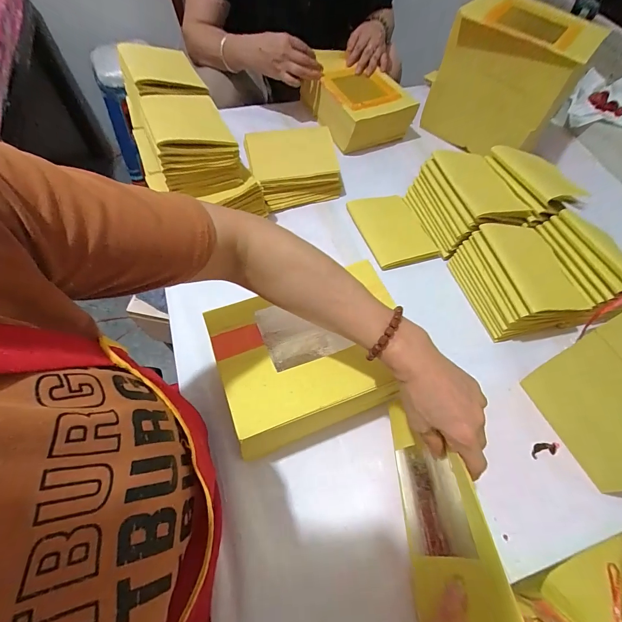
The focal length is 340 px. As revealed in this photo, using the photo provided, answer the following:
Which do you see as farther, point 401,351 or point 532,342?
point 532,342

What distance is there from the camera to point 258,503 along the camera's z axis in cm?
41.5

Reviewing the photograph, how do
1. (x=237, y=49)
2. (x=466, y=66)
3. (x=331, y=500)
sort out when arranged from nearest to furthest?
(x=331, y=500), (x=466, y=66), (x=237, y=49)

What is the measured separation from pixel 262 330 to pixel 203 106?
0.422 m

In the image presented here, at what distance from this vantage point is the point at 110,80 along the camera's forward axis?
1446 millimetres

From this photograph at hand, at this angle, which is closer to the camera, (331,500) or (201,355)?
(331,500)

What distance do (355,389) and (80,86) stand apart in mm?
1997

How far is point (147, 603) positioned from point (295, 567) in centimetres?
27.3

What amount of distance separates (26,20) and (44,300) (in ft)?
6.321

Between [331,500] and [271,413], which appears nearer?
[271,413]

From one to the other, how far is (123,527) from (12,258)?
14.5 centimetres

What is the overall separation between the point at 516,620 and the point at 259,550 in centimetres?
26.3

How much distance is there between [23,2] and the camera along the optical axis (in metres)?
1.360

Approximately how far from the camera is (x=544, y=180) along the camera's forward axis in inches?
23.33

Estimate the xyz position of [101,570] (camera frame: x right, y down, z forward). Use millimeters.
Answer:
(-100, 123, 159)

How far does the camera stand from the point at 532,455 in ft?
1.501

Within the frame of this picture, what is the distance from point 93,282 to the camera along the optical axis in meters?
0.213

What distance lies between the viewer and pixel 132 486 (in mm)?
177

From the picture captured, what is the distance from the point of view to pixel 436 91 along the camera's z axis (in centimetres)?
75.5

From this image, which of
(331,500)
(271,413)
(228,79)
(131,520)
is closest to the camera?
(131,520)

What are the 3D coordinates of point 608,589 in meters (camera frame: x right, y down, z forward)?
(0.549, 0.514, 0.621)

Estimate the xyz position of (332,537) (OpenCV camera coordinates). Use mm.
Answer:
(25, 270, 400)

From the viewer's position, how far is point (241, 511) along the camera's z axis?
1.348ft
